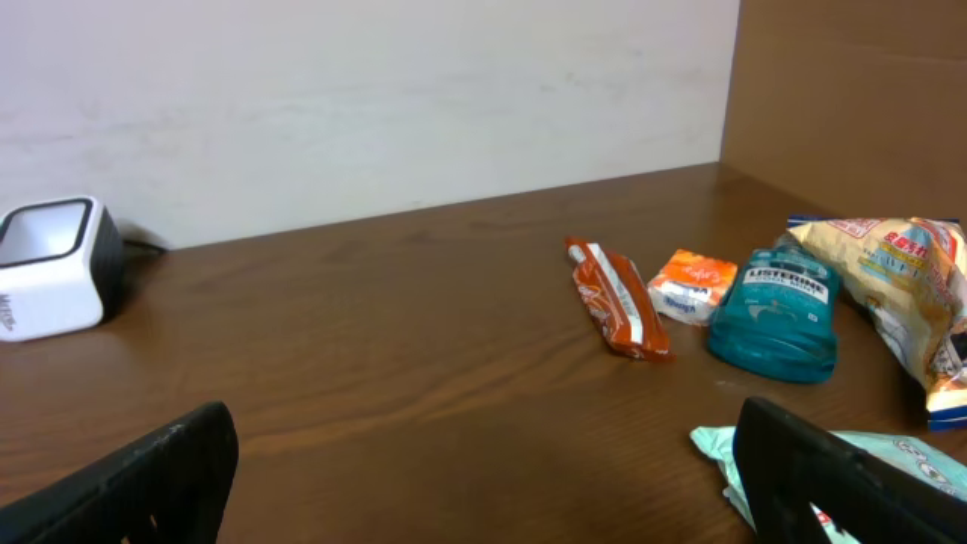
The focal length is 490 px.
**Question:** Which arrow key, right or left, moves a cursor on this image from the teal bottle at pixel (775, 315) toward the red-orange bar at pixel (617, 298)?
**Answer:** left

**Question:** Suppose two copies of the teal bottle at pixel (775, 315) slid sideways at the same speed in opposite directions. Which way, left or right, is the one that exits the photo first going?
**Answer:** right

